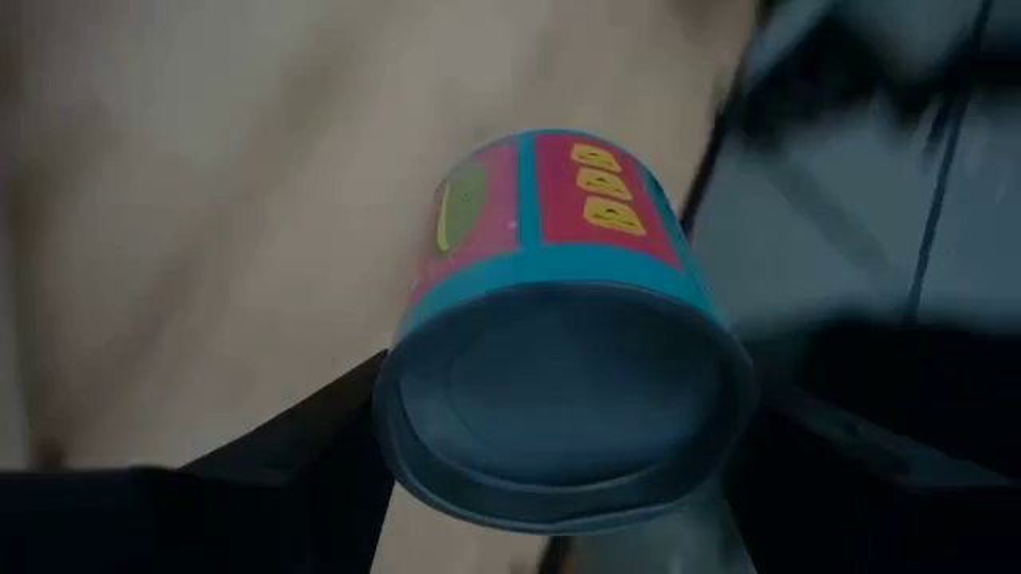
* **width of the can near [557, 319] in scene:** 5.9 centimeters
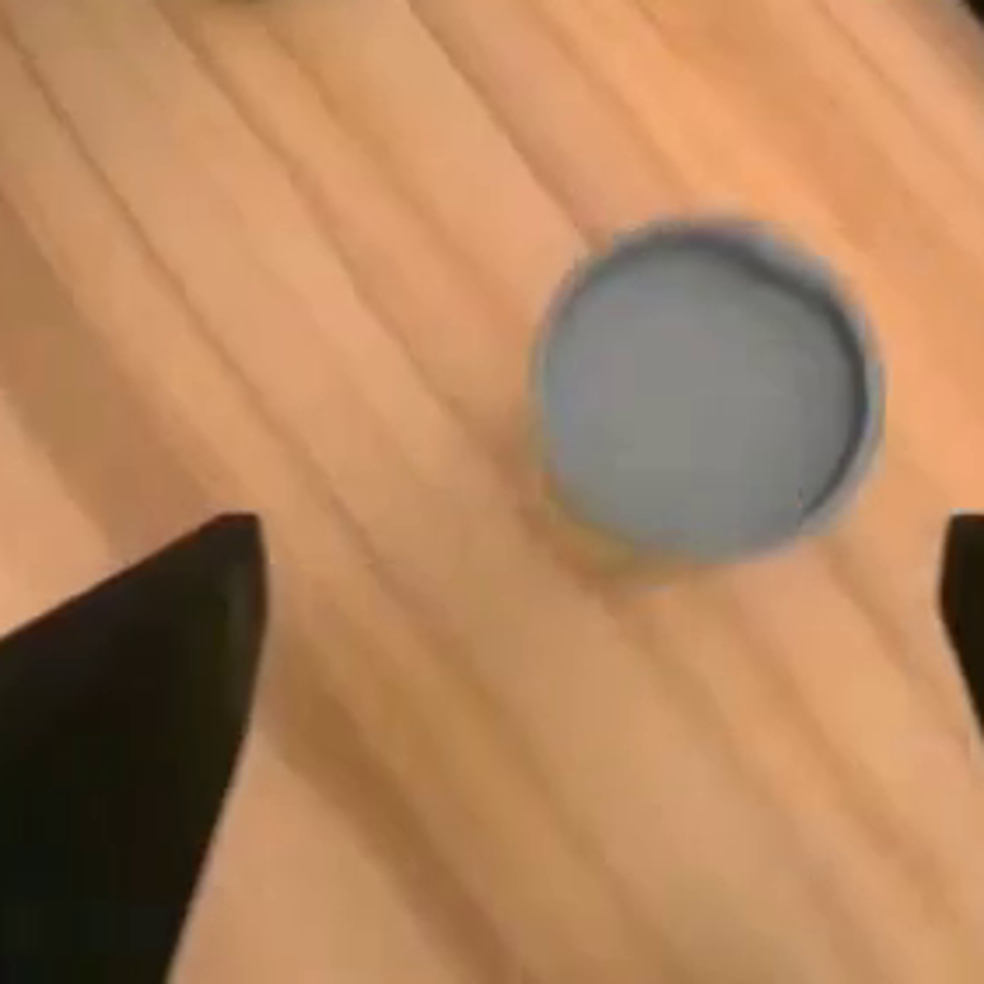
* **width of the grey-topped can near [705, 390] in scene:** 6.5 centimeters
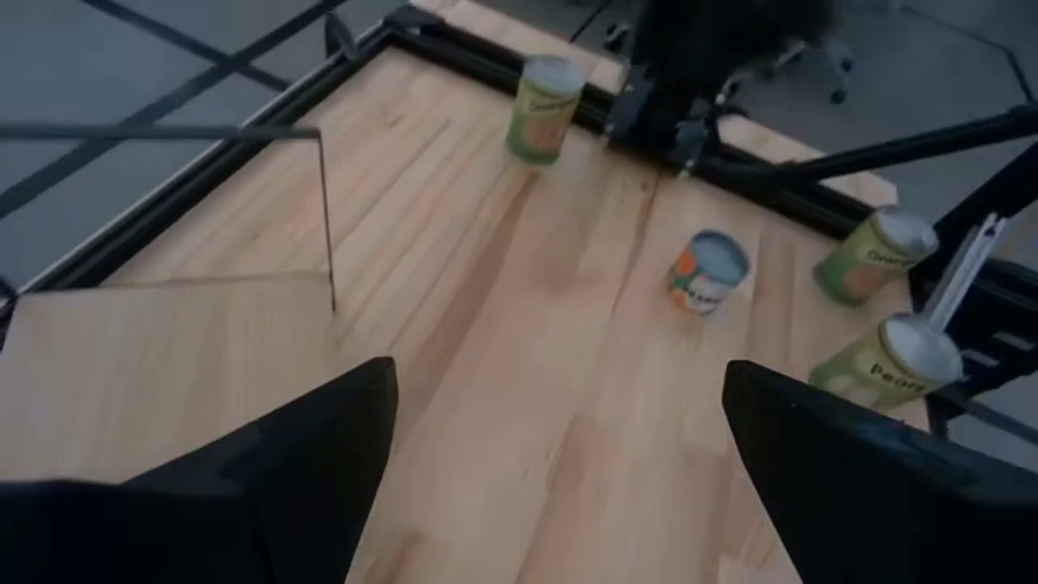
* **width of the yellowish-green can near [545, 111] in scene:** 6.4 centimeters
